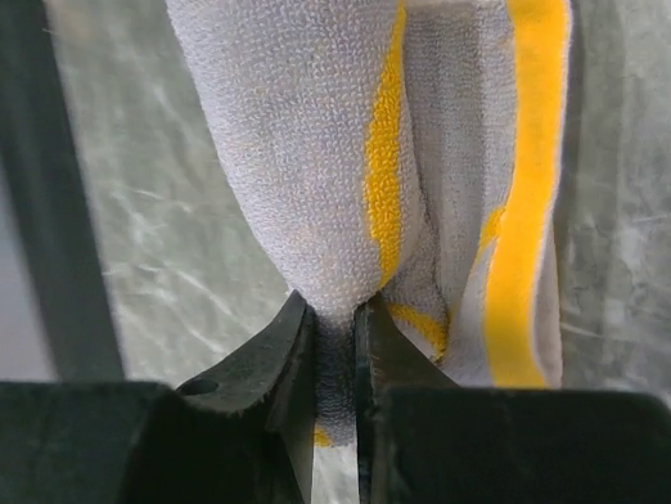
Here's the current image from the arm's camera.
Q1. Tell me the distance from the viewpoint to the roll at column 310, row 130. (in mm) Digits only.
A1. 109

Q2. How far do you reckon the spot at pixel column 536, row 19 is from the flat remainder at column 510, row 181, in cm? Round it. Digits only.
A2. 4

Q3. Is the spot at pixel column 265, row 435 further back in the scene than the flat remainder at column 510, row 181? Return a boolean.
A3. False

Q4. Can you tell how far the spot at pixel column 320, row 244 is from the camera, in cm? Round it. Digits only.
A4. 12

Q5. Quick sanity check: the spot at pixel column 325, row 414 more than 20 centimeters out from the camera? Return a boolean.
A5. False

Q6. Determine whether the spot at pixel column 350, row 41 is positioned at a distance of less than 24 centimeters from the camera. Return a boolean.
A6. True

